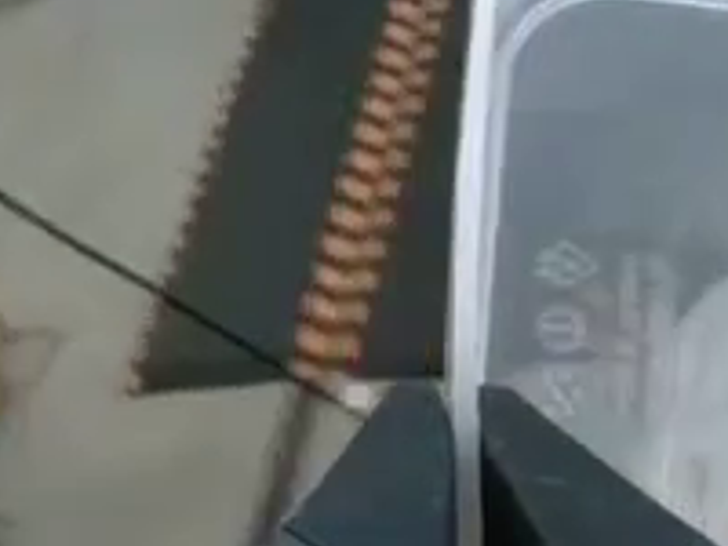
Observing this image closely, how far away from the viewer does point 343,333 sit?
188.0 cm

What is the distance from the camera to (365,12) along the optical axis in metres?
2.329

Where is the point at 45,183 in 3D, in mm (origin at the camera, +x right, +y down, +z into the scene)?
(-741, -209, 2725)

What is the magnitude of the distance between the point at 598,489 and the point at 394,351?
172.3 cm

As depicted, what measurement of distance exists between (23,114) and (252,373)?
4.395ft

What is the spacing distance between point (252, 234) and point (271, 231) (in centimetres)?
4.3

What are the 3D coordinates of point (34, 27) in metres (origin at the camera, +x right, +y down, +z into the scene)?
(-0.912, -0.681, 3.231)

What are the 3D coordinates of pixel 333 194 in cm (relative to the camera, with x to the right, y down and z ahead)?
(-5.6, -14.0, 208.7)

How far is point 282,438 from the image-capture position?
1859 millimetres

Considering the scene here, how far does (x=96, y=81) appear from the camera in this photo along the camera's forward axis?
2846mm

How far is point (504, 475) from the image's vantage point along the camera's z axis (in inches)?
3.43

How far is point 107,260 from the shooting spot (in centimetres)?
234.3

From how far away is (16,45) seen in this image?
3.234 metres

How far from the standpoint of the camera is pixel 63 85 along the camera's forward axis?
9.637ft

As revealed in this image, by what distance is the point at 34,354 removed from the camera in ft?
7.851
